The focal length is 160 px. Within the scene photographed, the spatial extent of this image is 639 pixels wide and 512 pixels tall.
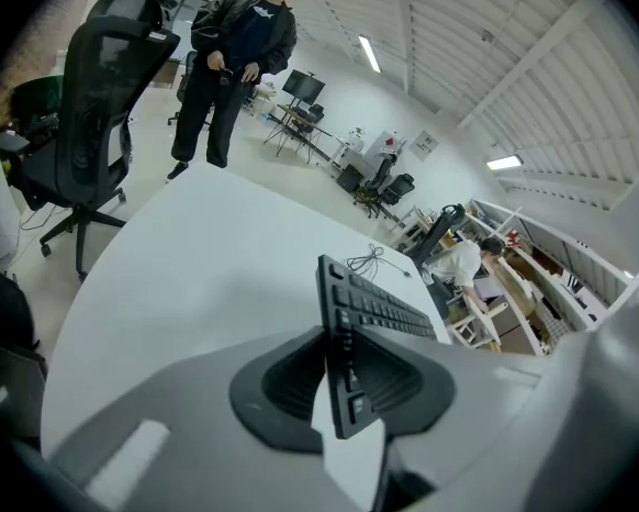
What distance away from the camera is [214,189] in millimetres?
289

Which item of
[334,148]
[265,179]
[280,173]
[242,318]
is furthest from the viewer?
[334,148]

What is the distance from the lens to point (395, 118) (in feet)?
9.241

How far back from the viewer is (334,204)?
2.463 meters

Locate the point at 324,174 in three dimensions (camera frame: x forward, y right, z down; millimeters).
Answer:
(3103, 85, -1635)

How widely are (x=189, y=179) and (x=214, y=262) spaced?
193 millimetres

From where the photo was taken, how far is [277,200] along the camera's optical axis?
0.380m

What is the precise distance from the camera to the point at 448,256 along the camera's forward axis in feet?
3.769

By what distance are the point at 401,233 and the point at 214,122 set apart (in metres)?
3.371

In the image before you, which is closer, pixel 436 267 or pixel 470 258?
pixel 470 258

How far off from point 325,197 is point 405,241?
1.945 m

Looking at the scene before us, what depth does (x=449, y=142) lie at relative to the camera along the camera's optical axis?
8.302ft

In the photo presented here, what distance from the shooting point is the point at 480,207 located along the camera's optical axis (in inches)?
103.73

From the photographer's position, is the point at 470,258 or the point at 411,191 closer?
the point at 470,258

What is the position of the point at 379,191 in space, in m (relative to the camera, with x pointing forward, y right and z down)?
(2.638, 1.026, -1.108)

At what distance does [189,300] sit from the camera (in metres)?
0.171

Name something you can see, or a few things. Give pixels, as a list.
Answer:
- keyboard [371,303]

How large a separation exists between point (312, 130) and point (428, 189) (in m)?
3.218
